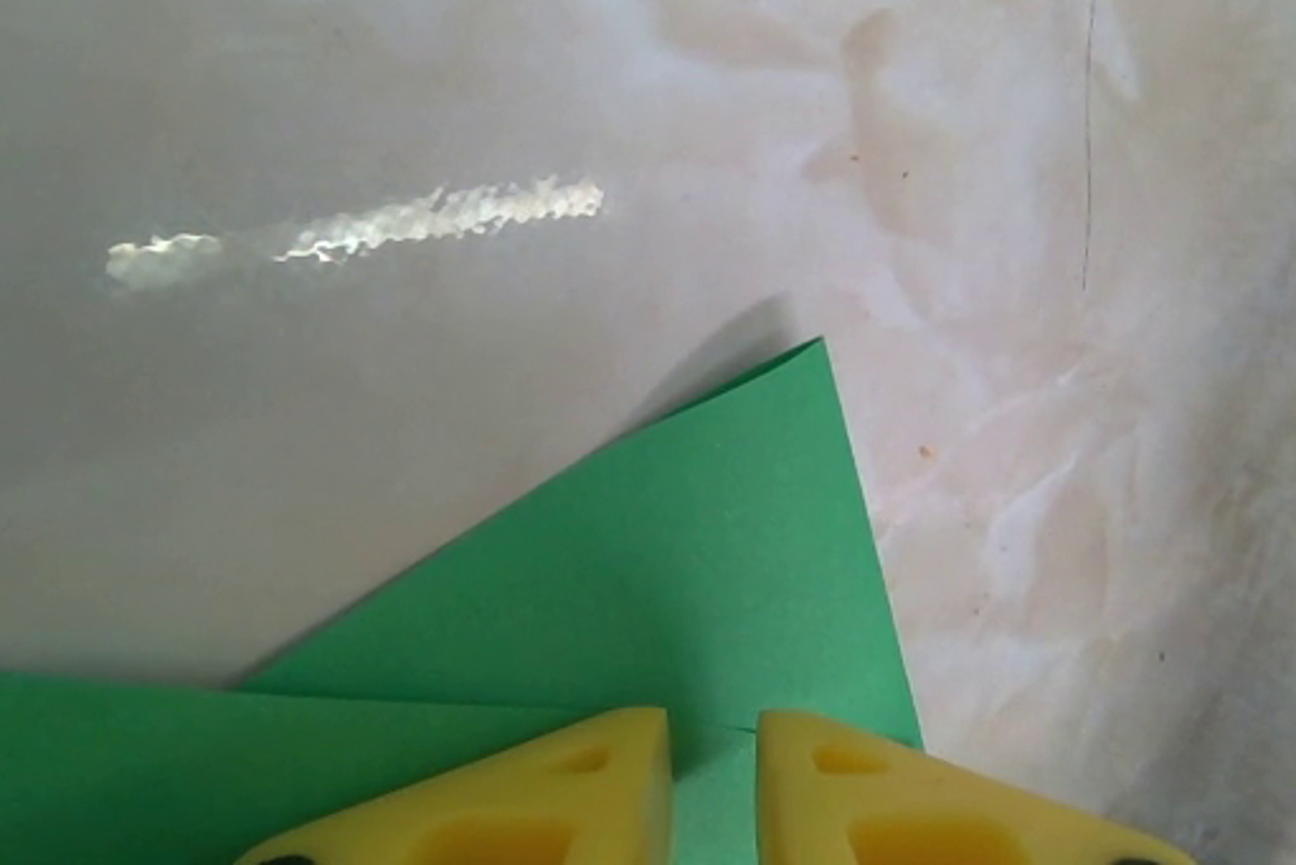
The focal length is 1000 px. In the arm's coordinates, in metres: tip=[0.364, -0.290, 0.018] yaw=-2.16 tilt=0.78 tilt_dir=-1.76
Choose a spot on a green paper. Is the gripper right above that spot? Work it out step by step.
Green paper: pixel (696, 574)
Spot straight below the gripper: (695, 745)
Error right in the image ≈ 0.000 m
Error up in the image ≈ 0.017 m
Image right, in the arm's axes = (cos(yaw), sin(yaw)) = (cos(-2.16), sin(-2.16)) = (-0.556, -0.831)
Image up, in the arm's axes = (-sin(yaw), cos(yaw)) = (0.831, -0.556)
Move = error right × image right + error up × image up = 0.000 × (-0.556, -0.831) + 0.017 × (0.831, -0.556) = (0.014, -0.009) m
Goal = tip + move = (0.364, -0.290) + (0.014, -0.009) = (0.378, -0.299) m
Distance to move = √(0.014² + (-0.009)²) = 0.017 m
Lined up (within 0.02 m)? 0.017 < 0.02, so yes
